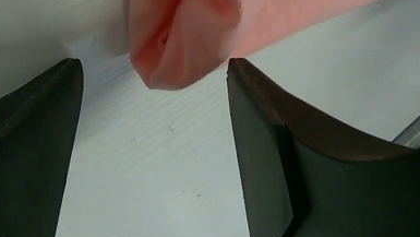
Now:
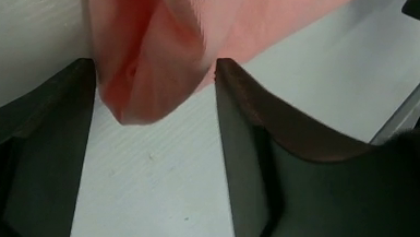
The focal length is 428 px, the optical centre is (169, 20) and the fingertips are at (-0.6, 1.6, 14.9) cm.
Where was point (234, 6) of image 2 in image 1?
out of view
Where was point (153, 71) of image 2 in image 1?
[185, 39]
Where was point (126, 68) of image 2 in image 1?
[157, 36]
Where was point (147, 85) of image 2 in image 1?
[178, 53]
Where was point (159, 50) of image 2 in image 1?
[193, 18]
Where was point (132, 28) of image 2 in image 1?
out of view
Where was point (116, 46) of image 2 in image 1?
[152, 11]
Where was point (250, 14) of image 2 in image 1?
out of view
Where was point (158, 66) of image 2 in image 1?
[191, 34]
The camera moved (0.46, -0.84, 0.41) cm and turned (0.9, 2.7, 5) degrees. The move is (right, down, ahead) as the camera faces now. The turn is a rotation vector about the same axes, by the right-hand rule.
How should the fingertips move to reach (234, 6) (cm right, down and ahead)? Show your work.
Same point in image 1: out of view, so can't triangulate
Depth by eye ≈ 13.1 cm
Right of the camera = (x − centre x) × depth ÷ focal length = (234 − 169) × 13.1 ÷ 428 = 2.0 cm
Down from the camera = (y − centre y) × depth ÷ focal length = (6 − 20) × 13.1 ÷ 428 = -0.4 cm
From the fingertips = (right, down, depth) − fingertips = (2.0, -0.4, 13.1) − (-0.6, 1.6, 14.9) = (2.6, -2.0, -1.8) cm
Between the fingers? no
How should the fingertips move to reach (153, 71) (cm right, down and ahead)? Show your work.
Same point in image 1: (185, 39)
Lens distortion: small
Without the rotation = (185, 39) rotated by (-0.9, -2.7, -5) degrees = (167, 45)
Disparity in y = 45 − 71 = -26 px
Pixels from centre = 45 − 20 = 25 px
Depth = (focal length × move down − pixels from centre × move ahead) ÷ disparity = (428 × (-0.84) − 25 × 0.41) ÷ (-26) = (-359.52 − 10.25) ÷ (-26) = -369.77 ÷ (-26) = 14.2 cm
Right of the camera = (x − centre x) × depth ÷ focal length = (153 − 169) × 14.2 ÷ 428 = -0.5 cm
Down from the camera = (y − centre y) × depth ÷ focal length = (71 − 20) × 14.2 ÷ 428 = 1.7 cm
From the fingertips = (right, down, depth) − fingertips = (-0.5, 1.7, 14.2) − (-0.6, 1.6, 14.9) = (0.1, 0.1, -0.7) cm
Between the fingers? yes
